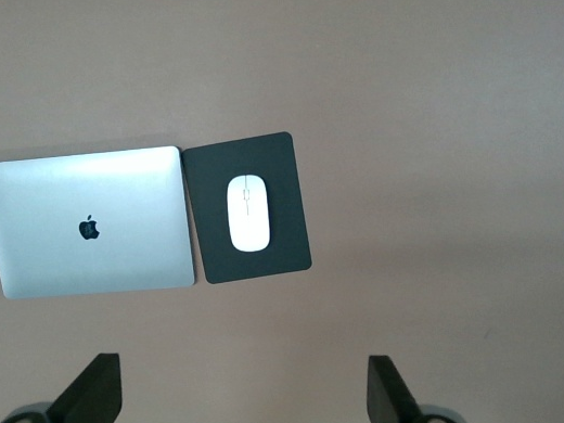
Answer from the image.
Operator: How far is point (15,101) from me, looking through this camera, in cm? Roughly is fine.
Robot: approximately 61 centimeters
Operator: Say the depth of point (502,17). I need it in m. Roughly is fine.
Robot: approximately 0.59 meters
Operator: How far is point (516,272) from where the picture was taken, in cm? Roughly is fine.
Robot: approximately 64 centimeters
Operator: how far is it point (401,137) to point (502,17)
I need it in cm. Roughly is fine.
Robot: approximately 21 centimeters
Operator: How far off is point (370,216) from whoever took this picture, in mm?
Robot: approximately 631 millimeters
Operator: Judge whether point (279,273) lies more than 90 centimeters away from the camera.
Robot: no
